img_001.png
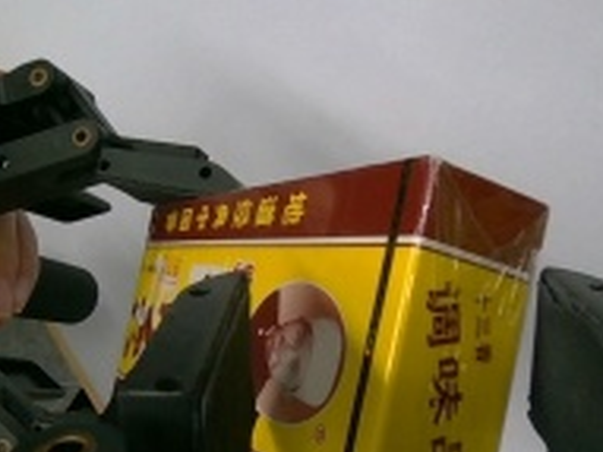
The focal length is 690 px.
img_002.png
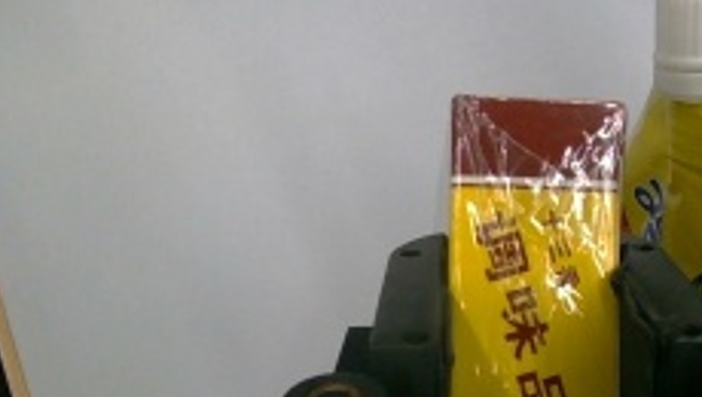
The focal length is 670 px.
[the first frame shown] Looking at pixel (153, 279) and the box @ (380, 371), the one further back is pixel (153, 279).
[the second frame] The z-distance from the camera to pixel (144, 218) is 323 millimetres.
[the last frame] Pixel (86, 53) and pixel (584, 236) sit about 309 millimetres from each other.
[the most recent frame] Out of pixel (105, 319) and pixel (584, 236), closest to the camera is pixel (584, 236).
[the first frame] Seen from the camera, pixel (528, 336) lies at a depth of 232 millimetres.
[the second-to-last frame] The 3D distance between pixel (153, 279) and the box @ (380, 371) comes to 93 millimetres.
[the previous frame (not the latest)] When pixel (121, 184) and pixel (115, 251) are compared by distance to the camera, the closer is pixel (121, 184).
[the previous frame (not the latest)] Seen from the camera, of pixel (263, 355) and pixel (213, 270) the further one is pixel (213, 270).
